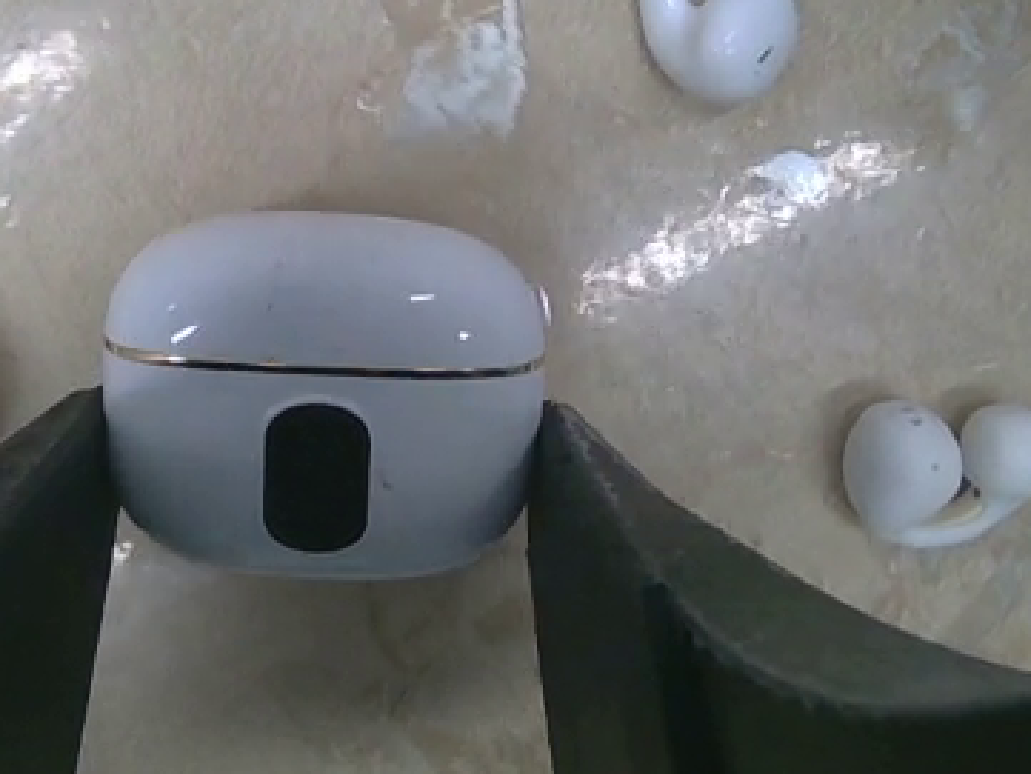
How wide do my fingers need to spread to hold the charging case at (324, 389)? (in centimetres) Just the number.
5
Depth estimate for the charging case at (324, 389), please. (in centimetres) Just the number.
13
